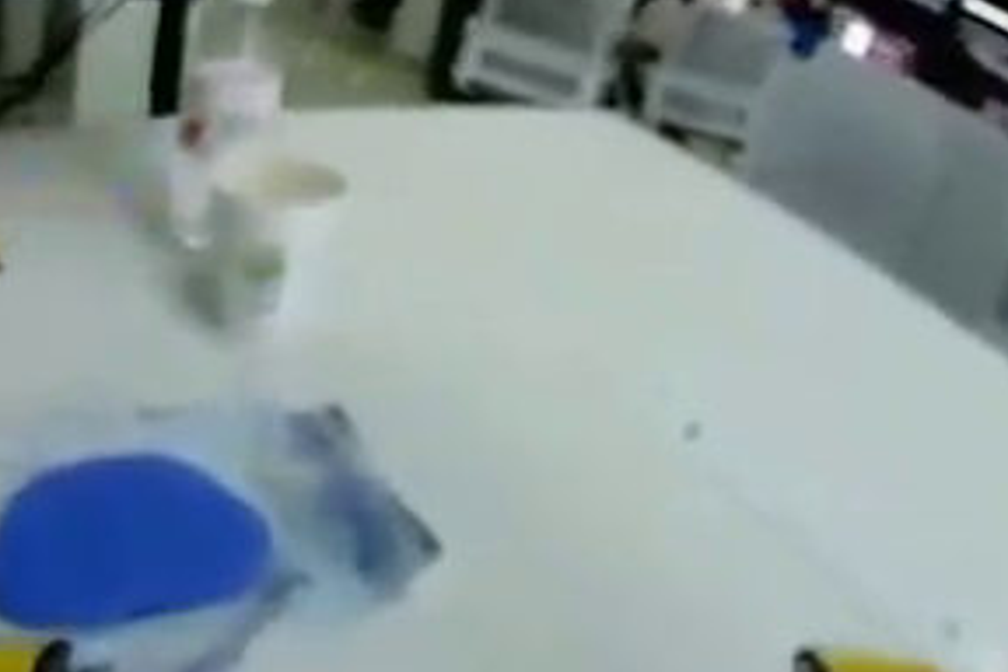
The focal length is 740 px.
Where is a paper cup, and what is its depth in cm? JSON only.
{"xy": [271, 225], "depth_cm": 35.6}
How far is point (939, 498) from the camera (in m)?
0.41
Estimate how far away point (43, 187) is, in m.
0.48
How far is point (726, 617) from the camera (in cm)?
29.5
